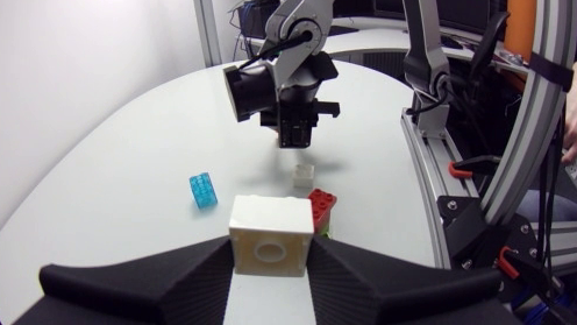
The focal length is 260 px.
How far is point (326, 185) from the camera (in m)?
0.403
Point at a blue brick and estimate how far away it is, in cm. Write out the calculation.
Pixel: (201, 185)
Edges: (197, 176), (208, 205)
Size in the image = √((208 - 197)² + (205 - 176)²) = 31 px
Real size ≈ 4.8 cm
Distance from the camera = focal length · real size / size in the image = 260 · 4.8 / 31 = 40.3 cm
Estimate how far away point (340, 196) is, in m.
0.382
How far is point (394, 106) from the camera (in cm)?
58.8
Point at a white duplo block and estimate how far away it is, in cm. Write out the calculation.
Pixel: (271, 224)
Edges: (229, 234), (310, 237)
Size in the image = √((310 - 229)² + (237 - 234)²) = 81 px
Real size ≈ 3.0 cm
Distance from the camera = focal length · real size / size in the image = 260 · 3.0 / 81 = 9.6 cm
